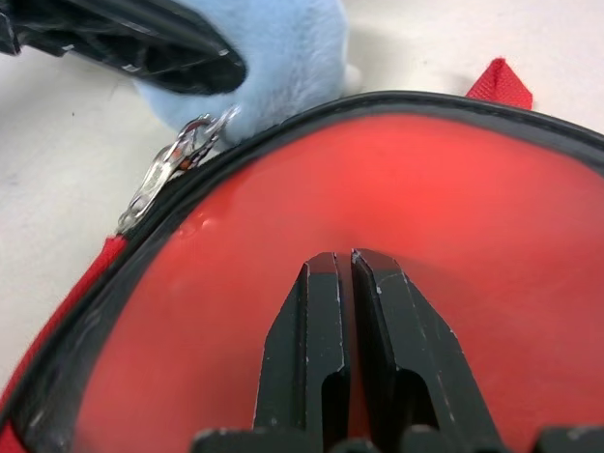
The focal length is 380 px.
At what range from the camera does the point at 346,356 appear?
0.203 ft

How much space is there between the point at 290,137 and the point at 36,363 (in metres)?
0.097

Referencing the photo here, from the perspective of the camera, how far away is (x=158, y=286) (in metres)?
0.112

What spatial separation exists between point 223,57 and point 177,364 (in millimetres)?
91

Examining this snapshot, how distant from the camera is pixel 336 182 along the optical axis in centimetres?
11.9

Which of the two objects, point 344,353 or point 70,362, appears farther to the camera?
point 70,362

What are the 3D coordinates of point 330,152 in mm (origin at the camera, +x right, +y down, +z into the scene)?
(9, -24, 124)

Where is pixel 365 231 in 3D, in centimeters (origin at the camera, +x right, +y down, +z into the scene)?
(1.8, 0.1, 11.0)

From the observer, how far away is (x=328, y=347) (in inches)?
2.50

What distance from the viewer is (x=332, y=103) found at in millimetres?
124

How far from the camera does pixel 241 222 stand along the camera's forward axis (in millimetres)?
120

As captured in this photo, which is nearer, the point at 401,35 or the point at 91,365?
the point at 91,365

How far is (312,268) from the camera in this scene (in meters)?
0.088

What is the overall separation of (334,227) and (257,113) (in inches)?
1.89

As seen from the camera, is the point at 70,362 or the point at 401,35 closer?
the point at 70,362

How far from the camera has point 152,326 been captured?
10.8cm

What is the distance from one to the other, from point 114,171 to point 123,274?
6.5 centimetres
